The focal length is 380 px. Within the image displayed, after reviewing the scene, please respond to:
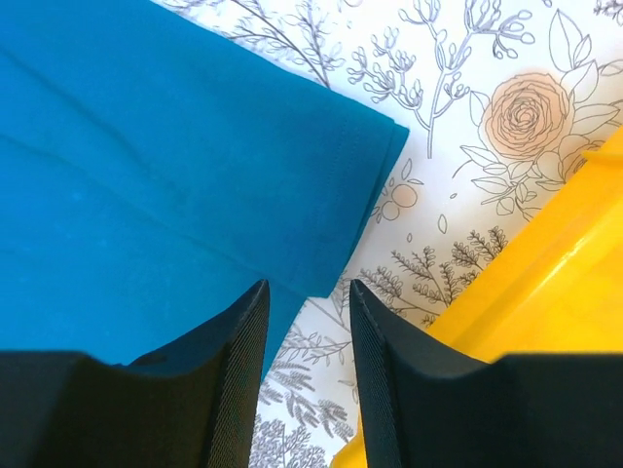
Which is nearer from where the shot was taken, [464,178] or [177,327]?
[464,178]

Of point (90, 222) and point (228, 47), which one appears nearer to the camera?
point (228, 47)

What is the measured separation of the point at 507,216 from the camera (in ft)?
0.62

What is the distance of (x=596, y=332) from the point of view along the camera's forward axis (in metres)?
0.20

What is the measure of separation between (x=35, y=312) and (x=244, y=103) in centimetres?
17.6

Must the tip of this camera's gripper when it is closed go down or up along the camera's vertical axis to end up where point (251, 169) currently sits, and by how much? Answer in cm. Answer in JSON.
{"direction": "up", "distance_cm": 5.4}

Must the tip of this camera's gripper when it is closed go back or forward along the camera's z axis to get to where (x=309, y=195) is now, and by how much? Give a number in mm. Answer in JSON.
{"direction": "forward", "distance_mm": 44}

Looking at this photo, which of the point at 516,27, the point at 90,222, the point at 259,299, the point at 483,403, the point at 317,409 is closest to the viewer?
the point at 483,403

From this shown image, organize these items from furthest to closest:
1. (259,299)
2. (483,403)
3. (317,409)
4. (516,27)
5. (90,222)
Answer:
(317,409)
(90,222)
(516,27)
(259,299)
(483,403)

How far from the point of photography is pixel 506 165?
182 mm

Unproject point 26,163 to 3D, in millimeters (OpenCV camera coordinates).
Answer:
(-151, -40, 200)

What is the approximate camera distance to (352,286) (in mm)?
139

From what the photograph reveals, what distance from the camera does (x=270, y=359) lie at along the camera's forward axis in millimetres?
221

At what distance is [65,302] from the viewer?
22.2 centimetres

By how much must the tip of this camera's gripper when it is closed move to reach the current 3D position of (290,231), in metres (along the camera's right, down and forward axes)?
(-0.010, -0.023, 0.050)

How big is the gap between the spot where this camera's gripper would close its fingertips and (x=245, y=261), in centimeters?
6.6

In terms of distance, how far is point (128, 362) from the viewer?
229 millimetres

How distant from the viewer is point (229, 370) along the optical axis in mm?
78

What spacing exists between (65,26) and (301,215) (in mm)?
144

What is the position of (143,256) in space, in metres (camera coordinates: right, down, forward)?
(-0.093, 0.010, 0.209)

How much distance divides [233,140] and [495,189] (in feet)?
0.43

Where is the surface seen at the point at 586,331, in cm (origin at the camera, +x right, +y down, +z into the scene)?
(14.4, 4.8, 19.8)

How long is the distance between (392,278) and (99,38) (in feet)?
0.61

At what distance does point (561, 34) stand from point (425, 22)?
59 millimetres

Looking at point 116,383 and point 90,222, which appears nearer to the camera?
point 116,383

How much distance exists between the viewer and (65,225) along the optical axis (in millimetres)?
208

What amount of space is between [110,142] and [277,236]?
0.10 metres
